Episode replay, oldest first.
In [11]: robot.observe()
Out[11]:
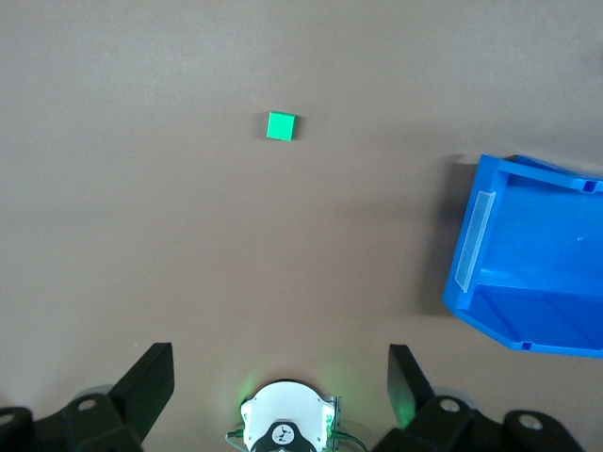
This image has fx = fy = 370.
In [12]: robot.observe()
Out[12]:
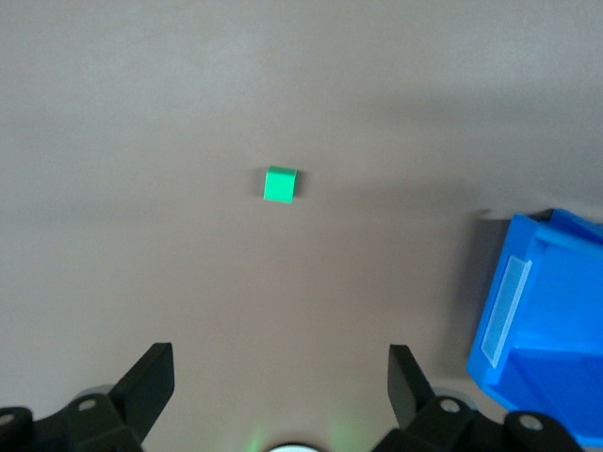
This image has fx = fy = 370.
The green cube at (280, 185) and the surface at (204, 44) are 18.0 cm apart.
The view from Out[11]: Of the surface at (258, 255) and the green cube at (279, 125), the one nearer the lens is the green cube at (279, 125).
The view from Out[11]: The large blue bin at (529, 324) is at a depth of 53.8 cm.
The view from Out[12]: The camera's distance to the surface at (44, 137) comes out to 46.2 cm.
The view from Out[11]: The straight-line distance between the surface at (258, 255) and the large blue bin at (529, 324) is 43.0 cm.
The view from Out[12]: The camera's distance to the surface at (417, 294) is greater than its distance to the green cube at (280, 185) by 8.5 cm.
